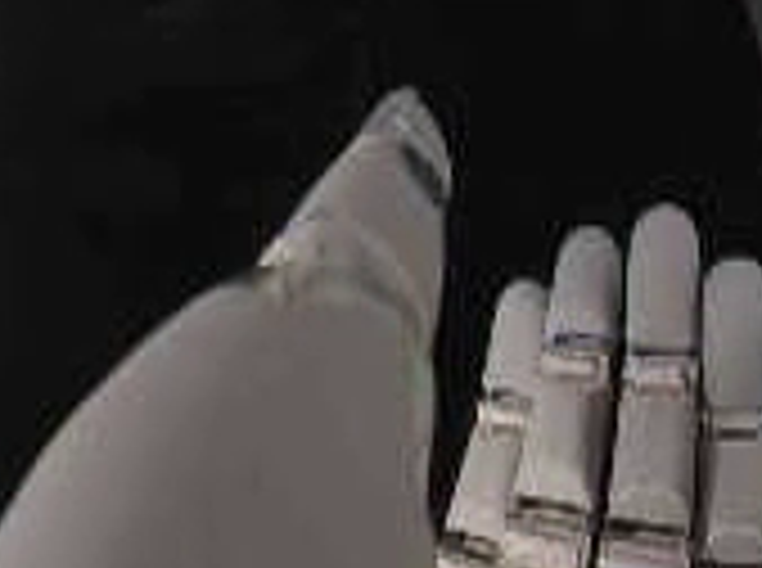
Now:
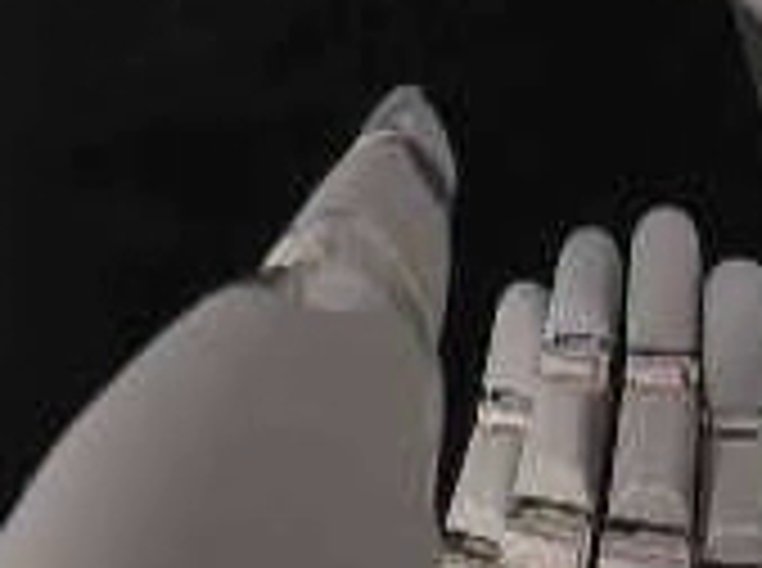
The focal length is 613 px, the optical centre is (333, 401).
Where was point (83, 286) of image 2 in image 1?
[87, 254]
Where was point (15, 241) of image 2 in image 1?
[18, 211]
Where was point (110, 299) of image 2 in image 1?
[114, 267]
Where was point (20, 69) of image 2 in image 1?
[21, 41]
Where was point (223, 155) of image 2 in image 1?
[226, 122]
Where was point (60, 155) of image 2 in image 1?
[63, 125]
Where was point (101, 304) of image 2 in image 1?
[105, 271]
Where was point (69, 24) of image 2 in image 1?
out of view
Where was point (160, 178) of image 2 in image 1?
[163, 145]
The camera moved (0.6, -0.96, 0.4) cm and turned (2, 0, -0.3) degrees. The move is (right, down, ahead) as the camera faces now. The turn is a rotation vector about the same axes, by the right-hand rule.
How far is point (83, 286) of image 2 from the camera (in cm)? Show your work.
Match in image 1: (87, 254)
Lens distortion: too large to triangulate
Depth by eye ≈ 80.7 cm
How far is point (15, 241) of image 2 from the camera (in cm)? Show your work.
Match in image 1: (18, 211)
Lens distortion: too large to triangulate
Depth by eye ≈ 87.4 cm
